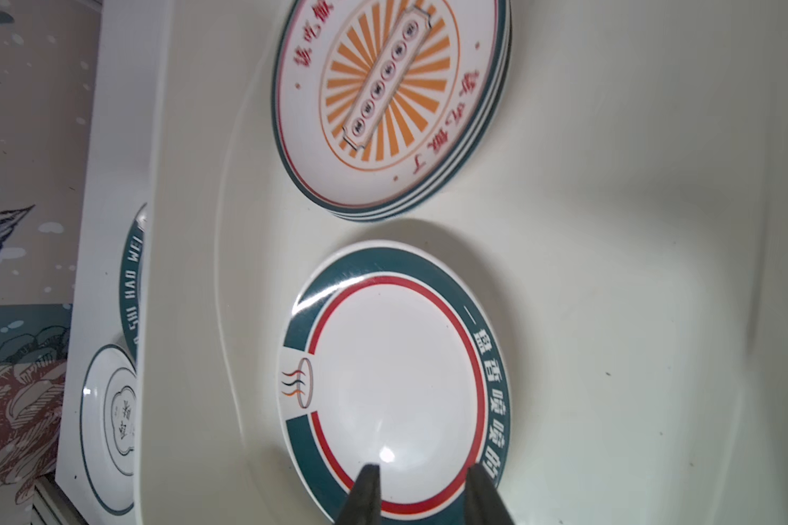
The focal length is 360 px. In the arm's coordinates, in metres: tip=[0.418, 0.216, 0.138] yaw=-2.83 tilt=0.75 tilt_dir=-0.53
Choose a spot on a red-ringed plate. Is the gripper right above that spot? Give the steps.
Red-ringed plate: pixel (395, 388)
Spot straight below the gripper: (532, 390)
Gap right in the picture ≈ -0.088 m
Gap up in the picture ≈ -0.008 m
Picture right, in the arm's axes = (cos(yaw), sin(yaw)) = (cos(-2.83), sin(-2.83)) = (-0.952, -0.307)
Picture up, in the arm's axes = (-sin(yaw), cos(yaw)) = (0.307, -0.952)
Move = gap right × picture right + gap up × picture up = -0.088 × (-0.952, -0.307) + (-0.008) × (0.307, -0.952) = (0.081, 0.035) m
Target = tip + move = (0.418, 0.216) + (0.081, 0.035) = (0.499, 0.251) m
Length of the move = √(0.081² + 0.035²) = 0.088 m
Lined up (within 0.02 m)? 0.088 ≥ 0.02, so no
